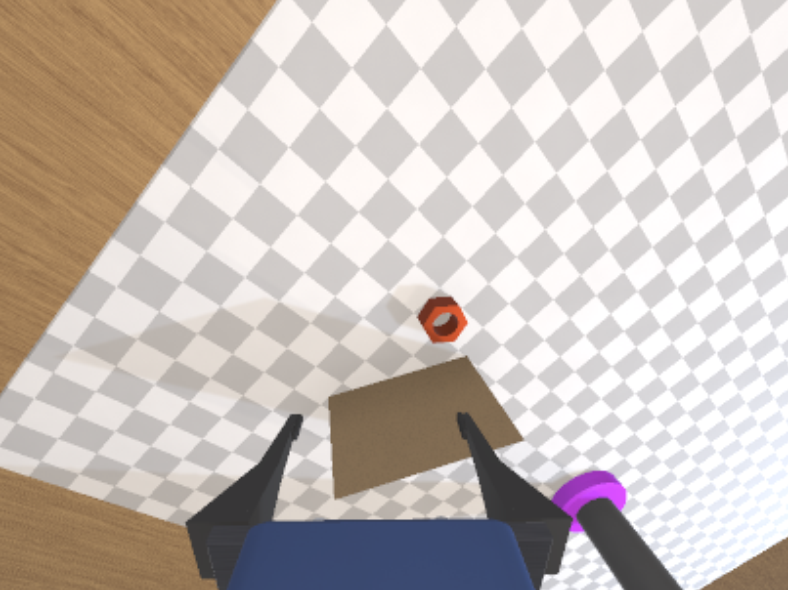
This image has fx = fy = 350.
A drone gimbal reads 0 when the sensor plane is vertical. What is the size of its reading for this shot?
63 deg
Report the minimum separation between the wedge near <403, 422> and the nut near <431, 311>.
1.2 inches
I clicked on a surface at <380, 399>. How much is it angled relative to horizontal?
90 deg
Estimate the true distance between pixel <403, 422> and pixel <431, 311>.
3.4 inches
